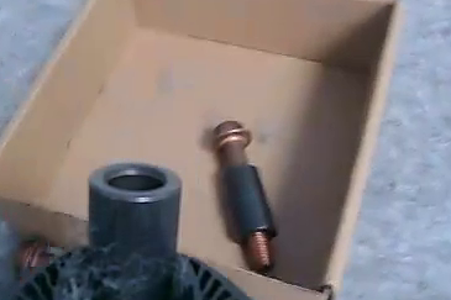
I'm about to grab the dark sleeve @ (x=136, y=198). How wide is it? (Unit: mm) 18
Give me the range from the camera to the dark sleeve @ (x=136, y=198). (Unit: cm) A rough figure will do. 10
